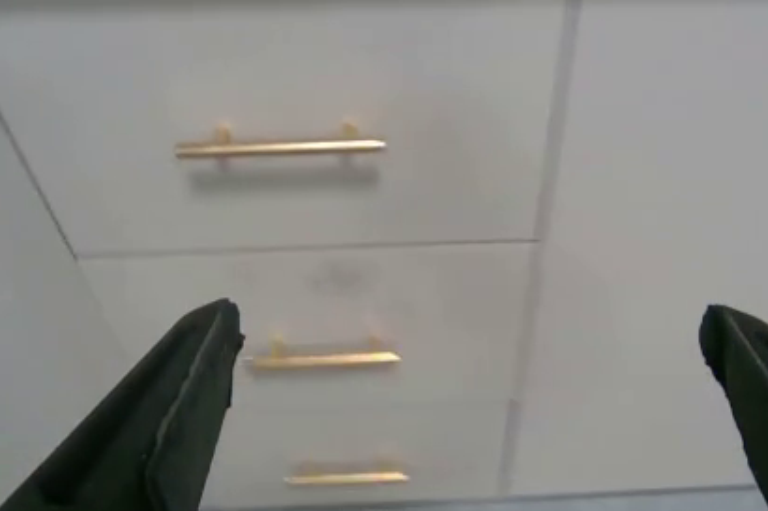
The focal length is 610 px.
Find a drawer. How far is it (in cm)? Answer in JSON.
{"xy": [118, 77], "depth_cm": 43.4}
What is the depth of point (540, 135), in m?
0.502
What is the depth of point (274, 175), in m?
0.502
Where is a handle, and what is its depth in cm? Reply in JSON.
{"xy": [218, 148], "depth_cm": 46.8}
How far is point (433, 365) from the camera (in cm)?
69.0
